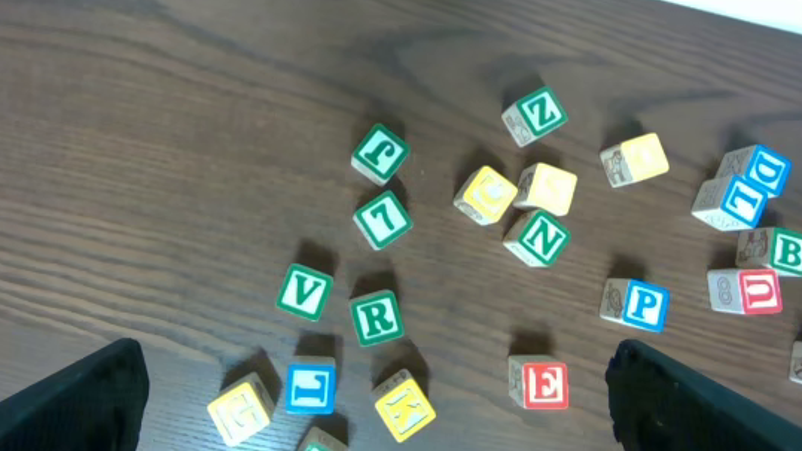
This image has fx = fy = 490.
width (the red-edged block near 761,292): 3.0 centimeters
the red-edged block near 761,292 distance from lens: 34.0 centimeters
